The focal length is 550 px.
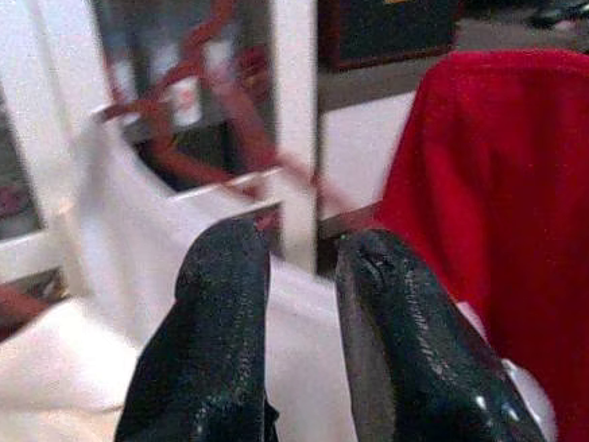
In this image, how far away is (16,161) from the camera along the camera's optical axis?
0.729 m

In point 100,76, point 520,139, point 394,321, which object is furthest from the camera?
point 100,76

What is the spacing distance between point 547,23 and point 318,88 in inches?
19.07

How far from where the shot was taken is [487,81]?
0.332 meters

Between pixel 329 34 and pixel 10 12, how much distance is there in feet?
1.550

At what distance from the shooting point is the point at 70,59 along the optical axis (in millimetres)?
649

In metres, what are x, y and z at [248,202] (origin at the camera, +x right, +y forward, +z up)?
(-0.073, 0.876, 0.029)

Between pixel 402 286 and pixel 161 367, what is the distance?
0.105ft

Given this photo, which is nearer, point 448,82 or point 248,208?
point 448,82

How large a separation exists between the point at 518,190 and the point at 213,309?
285 mm

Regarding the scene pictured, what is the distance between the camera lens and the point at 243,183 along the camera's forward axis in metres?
0.851

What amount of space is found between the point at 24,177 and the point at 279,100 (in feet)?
1.241

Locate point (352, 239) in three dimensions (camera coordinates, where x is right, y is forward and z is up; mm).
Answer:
(9, 85, -3)

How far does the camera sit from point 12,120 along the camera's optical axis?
2.196 ft

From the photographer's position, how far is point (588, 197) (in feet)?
0.948

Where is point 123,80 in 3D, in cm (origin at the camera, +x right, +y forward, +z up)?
(-23.9, 75.2, 19.7)

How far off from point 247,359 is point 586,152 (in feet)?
0.902

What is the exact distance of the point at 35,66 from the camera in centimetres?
63.5

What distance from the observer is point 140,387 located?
65 mm

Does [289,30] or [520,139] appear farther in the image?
[289,30]

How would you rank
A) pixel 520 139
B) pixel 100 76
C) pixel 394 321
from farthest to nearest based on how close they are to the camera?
pixel 100 76 > pixel 520 139 > pixel 394 321

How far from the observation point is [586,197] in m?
0.290

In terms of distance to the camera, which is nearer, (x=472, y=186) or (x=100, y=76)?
(x=472, y=186)
